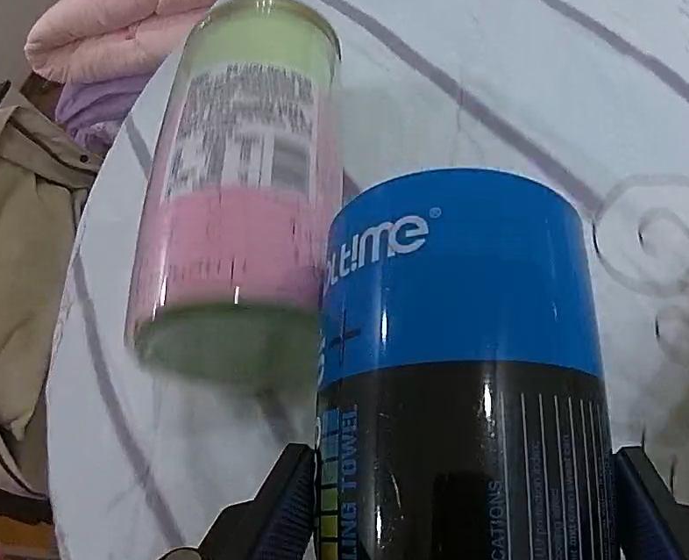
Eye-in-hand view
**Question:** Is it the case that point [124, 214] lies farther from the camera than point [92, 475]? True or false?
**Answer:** True.

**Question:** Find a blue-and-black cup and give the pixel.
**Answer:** [464, 447]

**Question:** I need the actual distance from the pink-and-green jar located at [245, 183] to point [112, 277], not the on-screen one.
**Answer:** 132mm.

